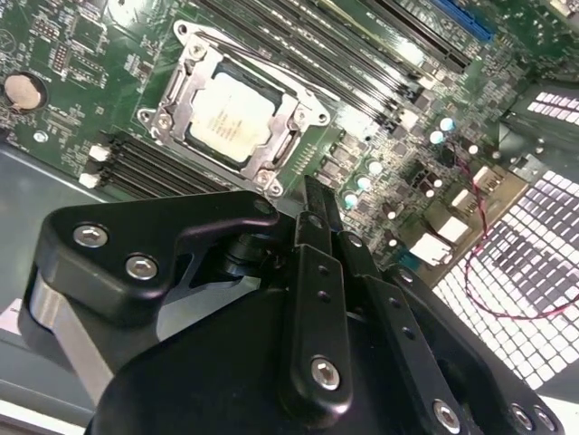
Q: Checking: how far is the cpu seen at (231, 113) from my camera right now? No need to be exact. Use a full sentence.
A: The camera is separated from the cpu seen at (231, 113) by 21 centimeters.
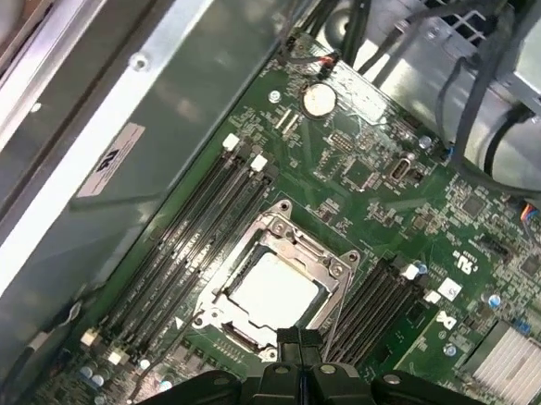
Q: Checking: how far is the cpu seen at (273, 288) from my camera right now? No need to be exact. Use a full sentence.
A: The camera is separated from the cpu seen at (273, 288) by 23 centimeters.
